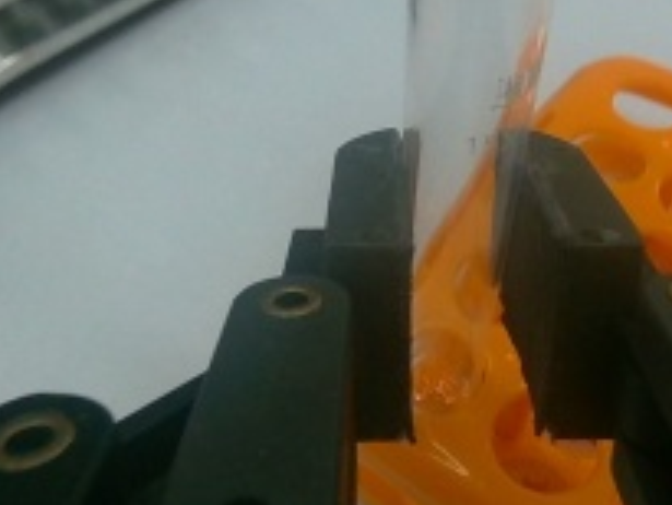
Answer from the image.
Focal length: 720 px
distance camera the surface at (293, 31)
Give it in cm. -> 28.3 cm.
How much more remote from the camera is the surface at (234, 50) than the surface at (447, 290), in cm? -> 18.3 cm.
Tell me the distance from the camera to the surface at (473, 313). Give it in cm. -> 9.9 cm.
distance camera the surface at (594, 247)
Give it in cm. -> 7.4 cm.
